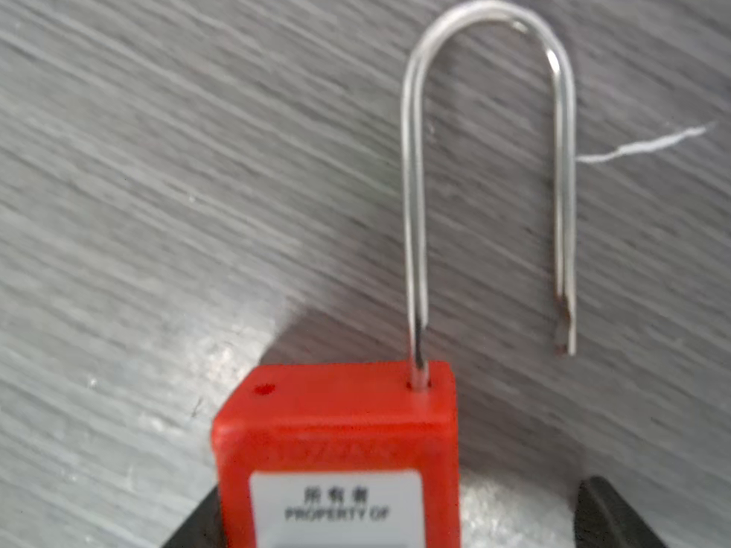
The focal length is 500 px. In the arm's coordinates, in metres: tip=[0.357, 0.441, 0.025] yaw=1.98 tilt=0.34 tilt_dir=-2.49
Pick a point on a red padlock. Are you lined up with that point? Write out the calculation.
Red padlock: at (340, 539)
Going straight down, the gripper lands at: (409, 502)
Gap right in the picture: about -0.009 m
Gap up in the picture: about 0.006 m, after correcting for the viewing angle (in raw pixels, the point is below the landing spot)
Picture right, in the arm's axes = (cos(yaw), sin(yaw)) = (cos(1.98), sin(1.98)) = (-0.398, 0.917)
Picture up, in the arm's axes = (-sin(yaw), cos(yaw)) = (-0.917, -0.398)
Move = gap right * picture right + gap up * picture up = -0.009 * (-0.398, 0.917) + 0.006 * (-0.917, -0.398) = (-0.002, -0.011) m
Goal = tip + move = (0.357, 0.441) + (-0.002, -0.011) = (0.355, 0.430) m
Distance to move = sqrt((-0.002)^2 + (-0.011)^2) = 0.011 m
Lined up (within 0.02 m)? 0.011 < 0.02, so yes
